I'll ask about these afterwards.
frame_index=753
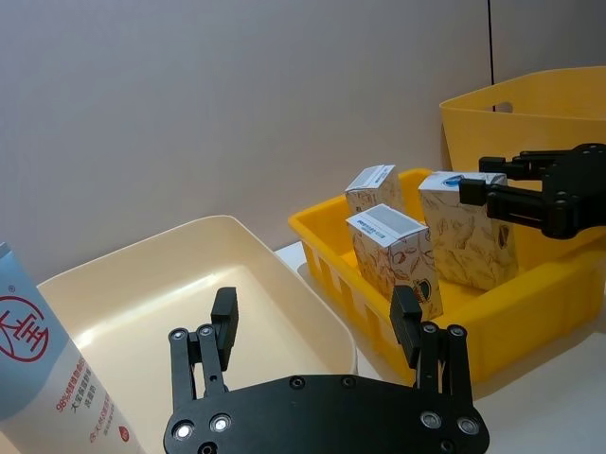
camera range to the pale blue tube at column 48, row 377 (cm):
19.5
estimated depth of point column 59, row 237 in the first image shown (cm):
41.5
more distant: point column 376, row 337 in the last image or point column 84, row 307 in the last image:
point column 84, row 307 in the last image
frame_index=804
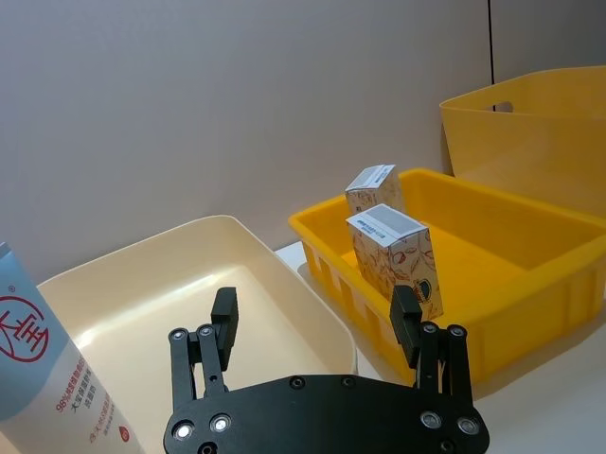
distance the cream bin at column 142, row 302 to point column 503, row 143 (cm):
45.5
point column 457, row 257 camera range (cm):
38.2
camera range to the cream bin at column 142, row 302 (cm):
45.0
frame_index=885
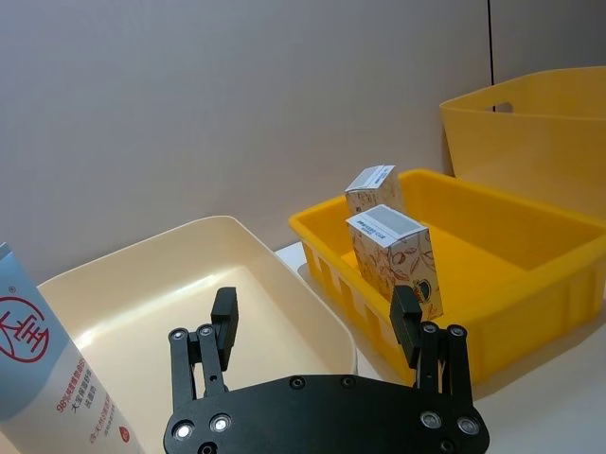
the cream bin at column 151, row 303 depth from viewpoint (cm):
45.1
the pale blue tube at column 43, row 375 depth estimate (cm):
19.2
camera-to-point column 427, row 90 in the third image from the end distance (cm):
52.6
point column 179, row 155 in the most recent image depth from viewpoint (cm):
43.2
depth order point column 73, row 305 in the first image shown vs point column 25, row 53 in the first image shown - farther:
point column 73, row 305 in the first image shown
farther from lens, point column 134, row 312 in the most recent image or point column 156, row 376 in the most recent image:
point column 134, row 312 in the most recent image
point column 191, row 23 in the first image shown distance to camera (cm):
39.3
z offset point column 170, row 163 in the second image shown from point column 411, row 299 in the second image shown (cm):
26.0
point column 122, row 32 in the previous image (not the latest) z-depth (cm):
37.4
